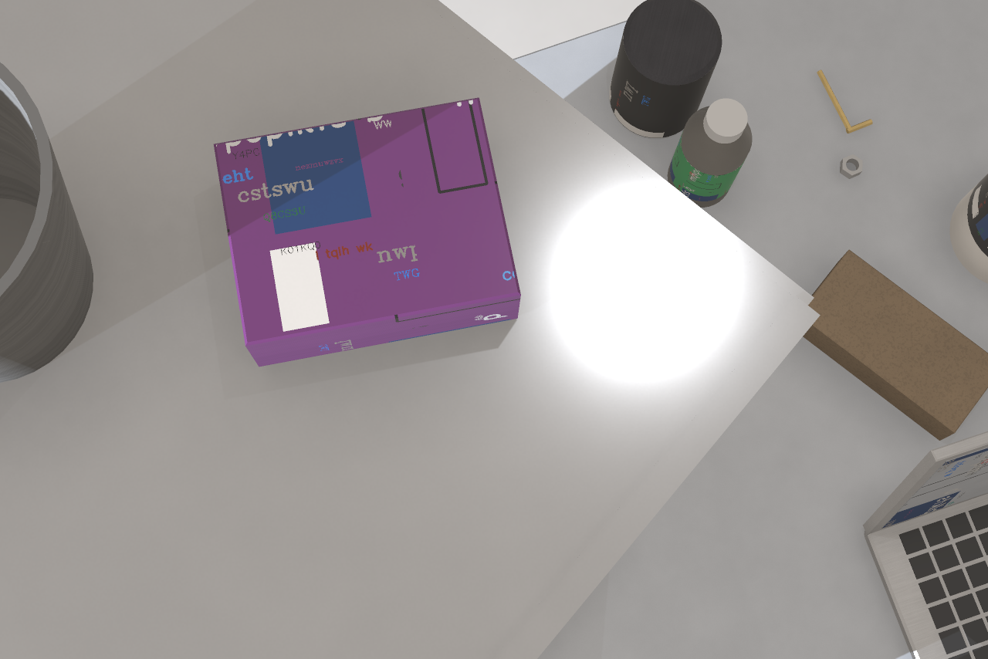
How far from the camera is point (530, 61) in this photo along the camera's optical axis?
1122mm

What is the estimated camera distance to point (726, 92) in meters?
1.119

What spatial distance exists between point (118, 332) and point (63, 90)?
0.084m

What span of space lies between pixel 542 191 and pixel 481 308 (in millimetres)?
53

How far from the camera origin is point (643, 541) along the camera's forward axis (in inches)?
40.34

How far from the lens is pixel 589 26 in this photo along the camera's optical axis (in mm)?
2039

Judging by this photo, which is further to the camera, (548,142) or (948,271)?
(948,271)

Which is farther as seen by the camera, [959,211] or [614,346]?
[959,211]

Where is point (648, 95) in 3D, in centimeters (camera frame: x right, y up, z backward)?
(11.7, 17.8, -103.0)

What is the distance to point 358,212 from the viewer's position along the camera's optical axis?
40.2cm

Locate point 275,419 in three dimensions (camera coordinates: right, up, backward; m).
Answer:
(-0.067, -0.027, -0.415)

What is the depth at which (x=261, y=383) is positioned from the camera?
1.369 ft

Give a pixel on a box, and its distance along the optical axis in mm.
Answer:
[367, 232], 401 mm

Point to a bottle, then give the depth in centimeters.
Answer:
[711,152], 100.2 centimeters

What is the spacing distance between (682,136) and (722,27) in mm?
162

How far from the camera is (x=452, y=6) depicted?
2.043 metres

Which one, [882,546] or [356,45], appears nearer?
[356,45]

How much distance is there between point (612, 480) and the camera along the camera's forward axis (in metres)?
0.412

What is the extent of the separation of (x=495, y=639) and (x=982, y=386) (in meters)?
0.727
